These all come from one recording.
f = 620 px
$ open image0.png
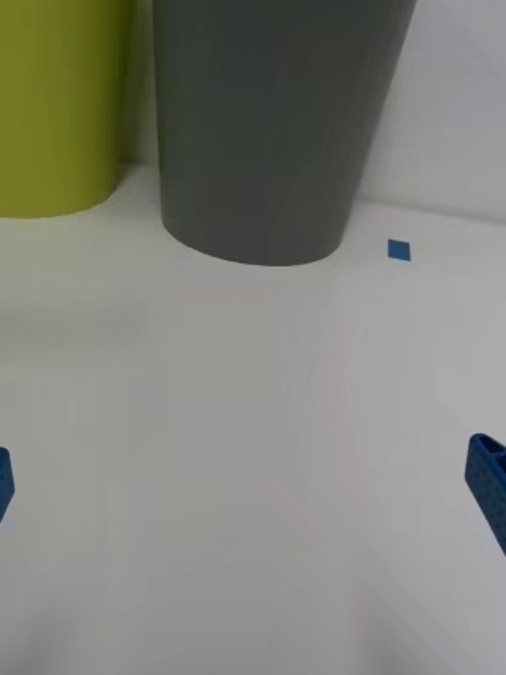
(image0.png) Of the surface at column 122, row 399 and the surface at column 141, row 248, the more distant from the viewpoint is the surface at column 141, row 248.
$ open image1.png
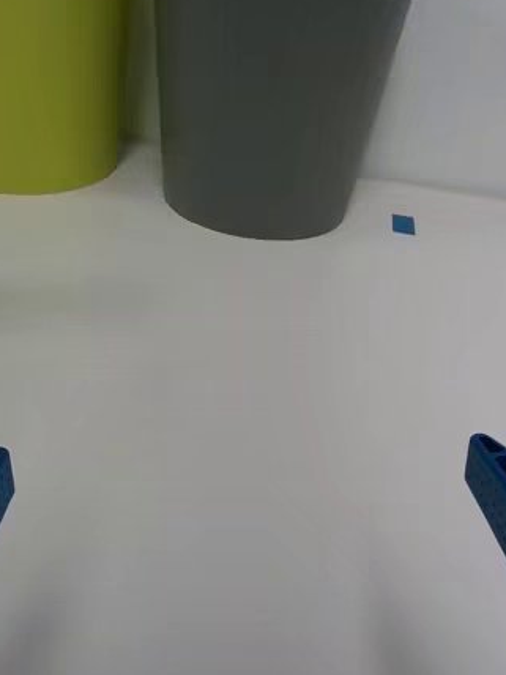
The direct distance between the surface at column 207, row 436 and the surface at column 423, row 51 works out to 430 mm.
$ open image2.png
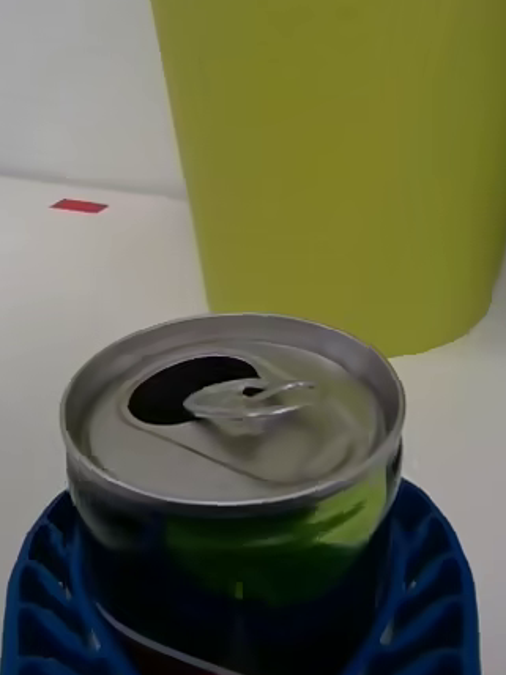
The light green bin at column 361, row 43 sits 204 mm from the camera.
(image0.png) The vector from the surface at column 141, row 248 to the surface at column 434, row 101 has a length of 307 mm.
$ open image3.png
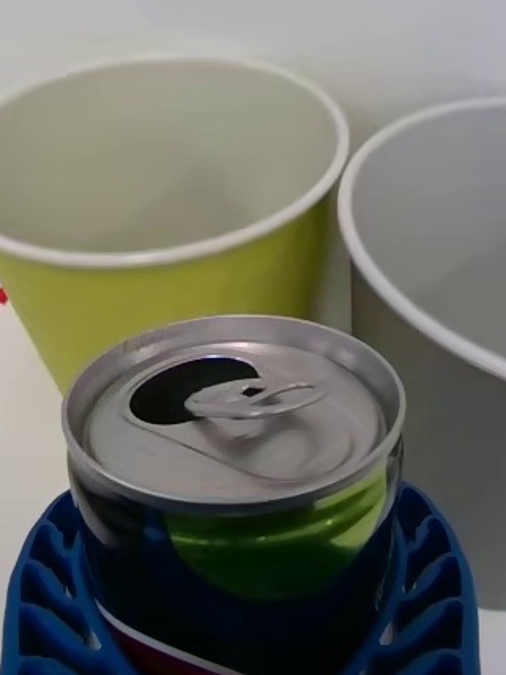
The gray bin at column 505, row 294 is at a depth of 395 mm.
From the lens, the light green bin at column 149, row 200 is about 434 mm away.
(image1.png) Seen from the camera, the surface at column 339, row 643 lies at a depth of 218 mm.
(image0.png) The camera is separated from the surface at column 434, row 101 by 559 mm.
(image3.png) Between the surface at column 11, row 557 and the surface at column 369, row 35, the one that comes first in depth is the surface at column 369, row 35.
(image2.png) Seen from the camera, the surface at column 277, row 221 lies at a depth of 257 mm.
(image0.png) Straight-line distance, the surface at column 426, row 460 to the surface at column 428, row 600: 81 mm.
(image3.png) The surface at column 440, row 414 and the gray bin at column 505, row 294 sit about 182 mm from each other.
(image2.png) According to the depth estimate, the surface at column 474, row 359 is 288 mm from the camera.
